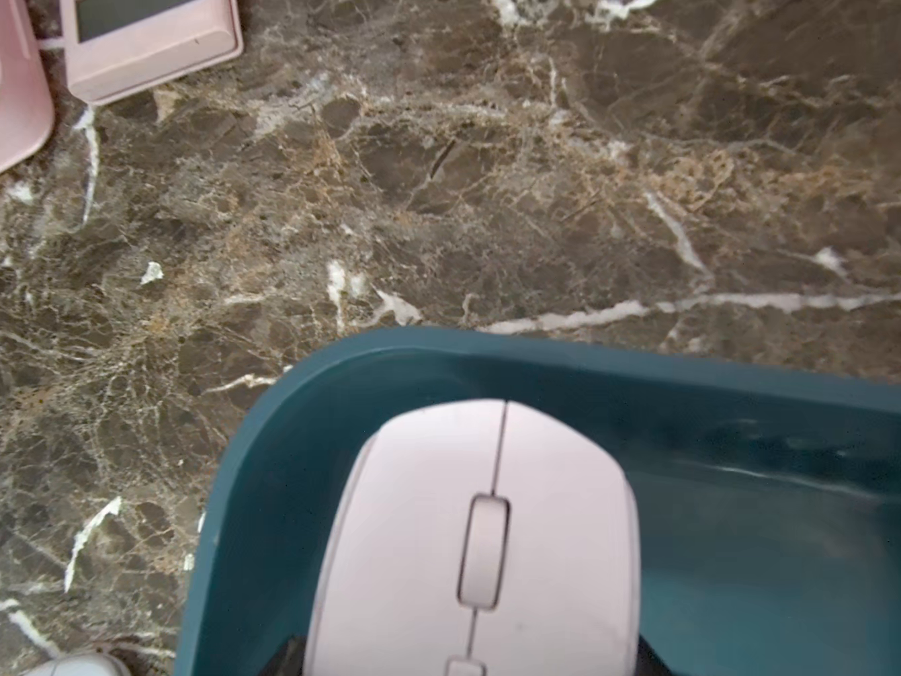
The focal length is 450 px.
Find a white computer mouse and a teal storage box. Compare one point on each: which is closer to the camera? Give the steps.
White computer mouse: at (473, 646), depth ≈ 7.3 cm
Teal storage box: at (871, 545), depth ≈ 14.5 cm
Comparison: 7.3 < 14.5
Closer to the camera: white computer mouse
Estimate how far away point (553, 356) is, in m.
0.103
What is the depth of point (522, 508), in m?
0.077
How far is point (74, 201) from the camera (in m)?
0.209
